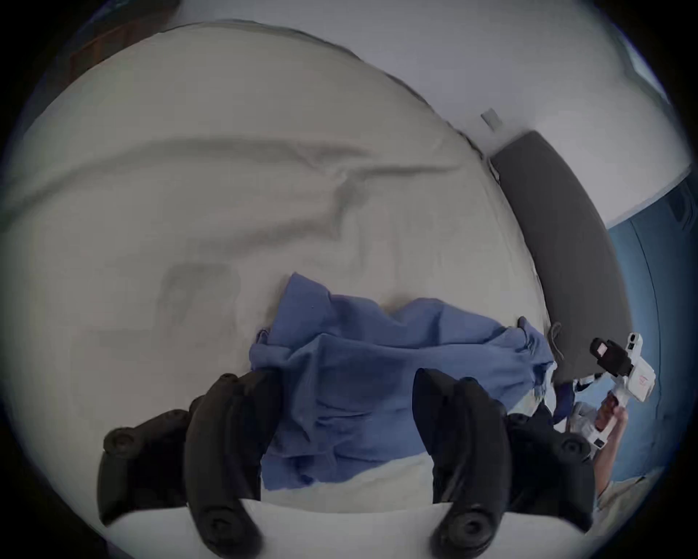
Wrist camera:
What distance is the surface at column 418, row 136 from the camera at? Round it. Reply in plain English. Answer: In this image, the depth of the surface at column 418, row 136 is roughly 0.40 metres.
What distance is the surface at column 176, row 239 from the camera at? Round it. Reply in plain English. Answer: In this image, the depth of the surface at column 176, row 239 is roughly 0.10 metres.
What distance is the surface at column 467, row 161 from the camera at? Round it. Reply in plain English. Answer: In this image, the depth of the surface at column 467, row 161 is roughly 0.65 metres.
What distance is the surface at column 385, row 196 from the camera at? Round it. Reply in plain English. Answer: In this image, the depth of the surface at column 385, row 196 is roughly 0.23 metres.
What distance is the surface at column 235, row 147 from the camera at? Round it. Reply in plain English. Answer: In this image, the depth of the surface at column 235, row 147 is roughly 0.14 metres.
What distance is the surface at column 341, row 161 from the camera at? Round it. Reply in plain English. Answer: In this image, the depth of the surface at column 341, row 161 is roughly 0.20 metres.
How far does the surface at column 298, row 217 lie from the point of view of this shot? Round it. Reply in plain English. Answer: In this image, the depth of the surface at column 298, row 217 is roughly 0.15 metres.
